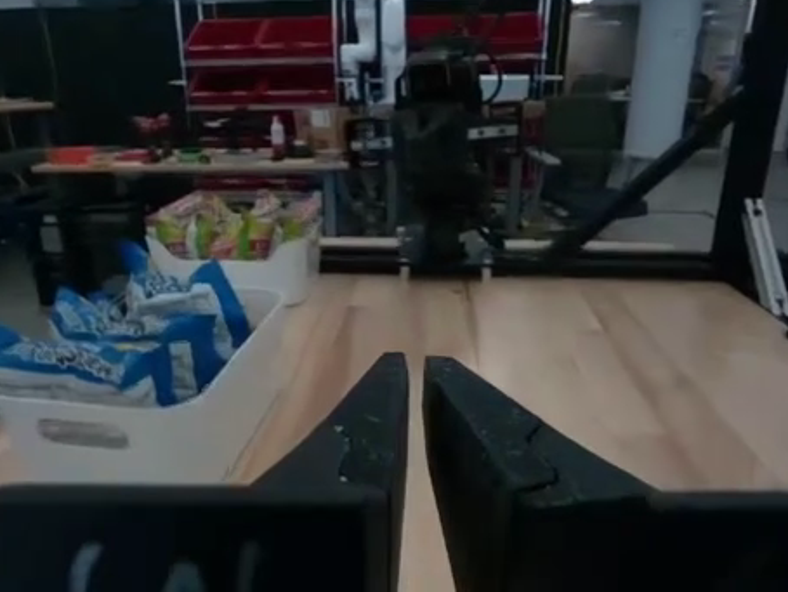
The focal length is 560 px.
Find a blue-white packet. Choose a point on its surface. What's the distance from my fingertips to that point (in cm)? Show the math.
Where the fingertips would meet: at (424, 383), depth ≈ 11.0 cm
Blue-white packet: at (103, 374), depth ≈ 31.9 cm
Forward = object depth − fingertip depth = 31.9 − 11.0 = 20.9 cm
Right of the fingertips ≈ -16.3 cm
Down from the fingertips ≈ 3.2 cm
Straight-line distance = √(forward² + right² + down²) = √(20.9² + (-16.3)² + 3.2²) = 26.7 cm
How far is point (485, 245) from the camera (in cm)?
74.0
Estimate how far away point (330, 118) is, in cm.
266.0
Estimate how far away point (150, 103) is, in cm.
352.2
